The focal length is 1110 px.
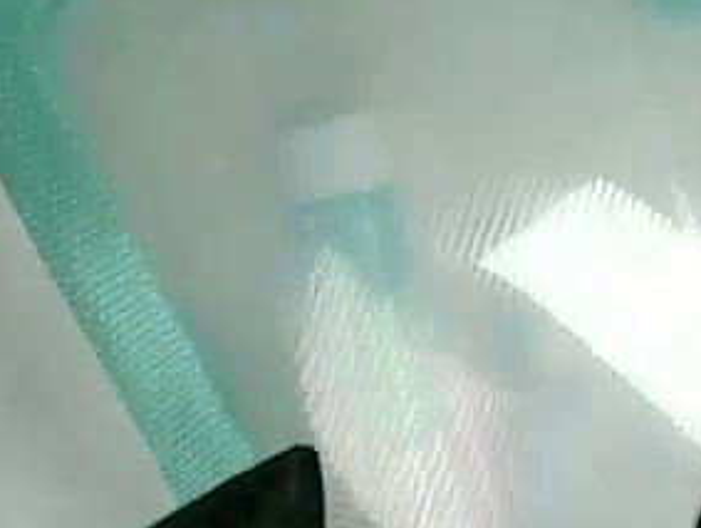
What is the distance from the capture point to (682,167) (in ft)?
0.74

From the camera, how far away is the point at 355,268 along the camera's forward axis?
217 millimetres

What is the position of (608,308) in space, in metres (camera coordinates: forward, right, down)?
(0.228, 0.053, 0.009)

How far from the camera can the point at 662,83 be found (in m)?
0.22

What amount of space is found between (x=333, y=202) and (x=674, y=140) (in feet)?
0.23

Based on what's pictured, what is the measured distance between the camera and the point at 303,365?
0.716 ft

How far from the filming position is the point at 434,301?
221 millimetres

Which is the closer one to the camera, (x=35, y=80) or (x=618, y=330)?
(x=35, y=80)

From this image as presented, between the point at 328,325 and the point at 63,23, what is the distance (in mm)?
74

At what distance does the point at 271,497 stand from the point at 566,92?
0.407ft

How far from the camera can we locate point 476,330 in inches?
8.81

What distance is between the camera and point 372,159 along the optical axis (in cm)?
21.5

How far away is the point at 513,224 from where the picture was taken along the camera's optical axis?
0.22 meters

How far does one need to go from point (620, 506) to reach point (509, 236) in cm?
6.5

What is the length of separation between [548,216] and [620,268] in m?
0.02

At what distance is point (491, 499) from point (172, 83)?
0.345 feet

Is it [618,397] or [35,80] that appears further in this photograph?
[618,397]

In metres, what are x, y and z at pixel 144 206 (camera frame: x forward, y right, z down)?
(0.209, -0.038, -0.011)

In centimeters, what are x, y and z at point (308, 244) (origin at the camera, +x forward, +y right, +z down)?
(21.5, -0.8, -0.4)

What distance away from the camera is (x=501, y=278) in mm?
223
